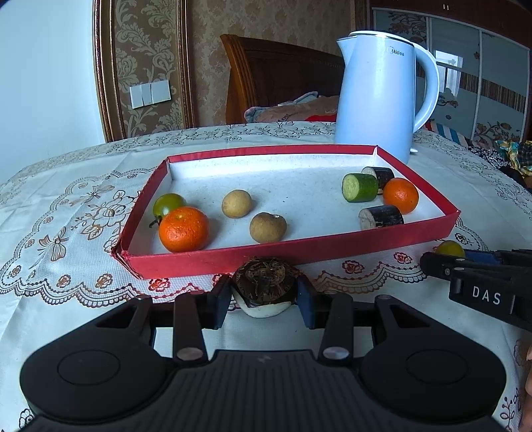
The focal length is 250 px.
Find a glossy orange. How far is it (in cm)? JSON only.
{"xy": [183, 230], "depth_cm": 19.0}
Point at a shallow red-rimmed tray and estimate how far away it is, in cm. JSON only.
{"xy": [294, 182], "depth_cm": 30.9}
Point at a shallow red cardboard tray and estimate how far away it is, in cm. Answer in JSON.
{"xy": [302, 251], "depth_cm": 18.1}
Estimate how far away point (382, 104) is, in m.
0.33
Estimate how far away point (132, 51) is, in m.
0.66
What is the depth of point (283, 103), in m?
1.27
